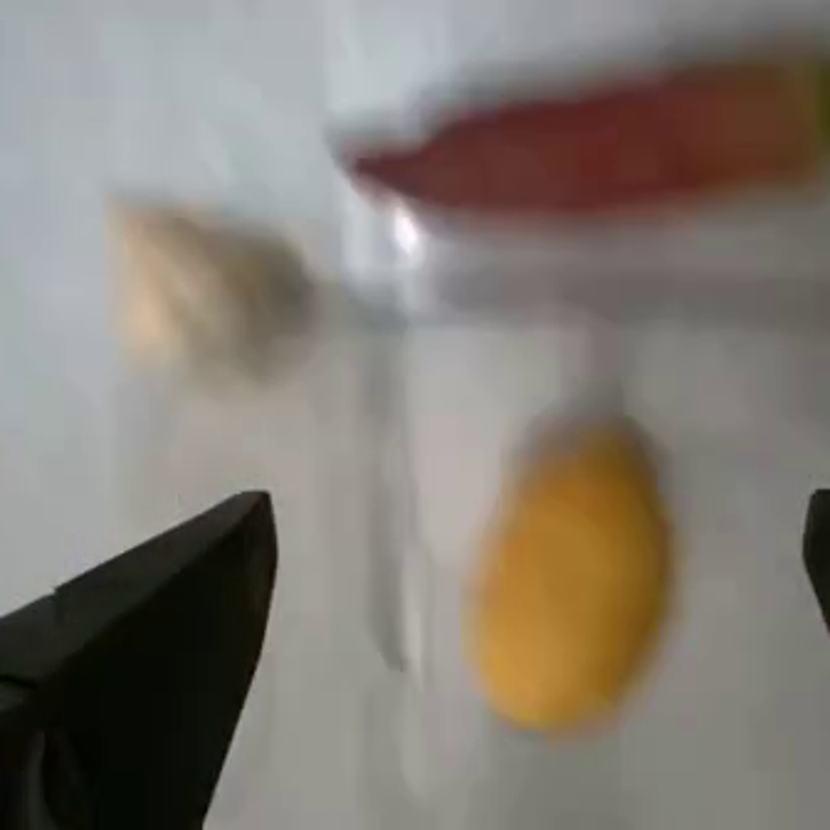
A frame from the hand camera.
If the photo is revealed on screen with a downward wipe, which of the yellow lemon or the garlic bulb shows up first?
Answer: The garlic bulb.
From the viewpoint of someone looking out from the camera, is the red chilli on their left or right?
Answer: Right.
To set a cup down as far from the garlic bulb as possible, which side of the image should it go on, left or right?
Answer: Right.
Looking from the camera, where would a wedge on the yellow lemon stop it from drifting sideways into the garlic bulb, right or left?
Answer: Left.
